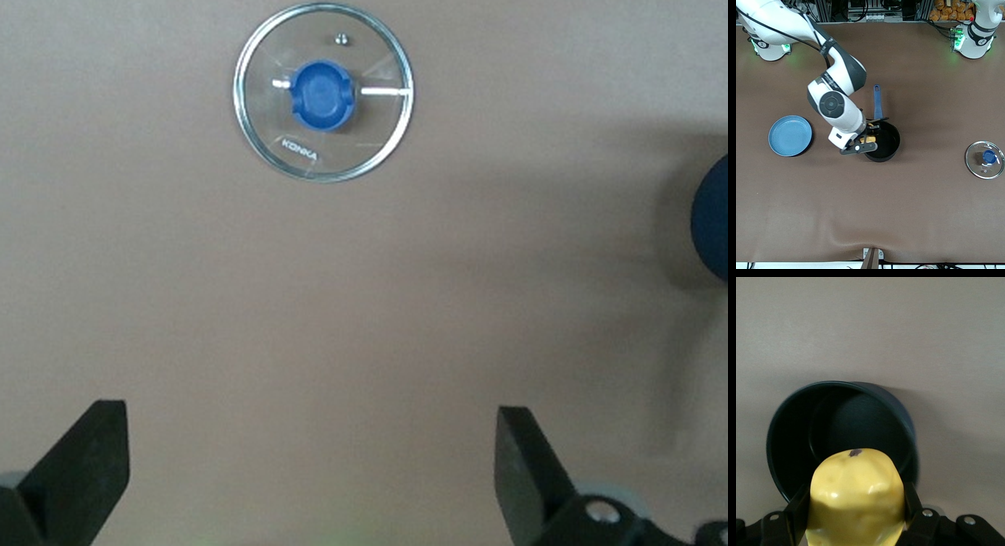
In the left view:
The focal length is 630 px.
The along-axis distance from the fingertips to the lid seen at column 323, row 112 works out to 404 mm.
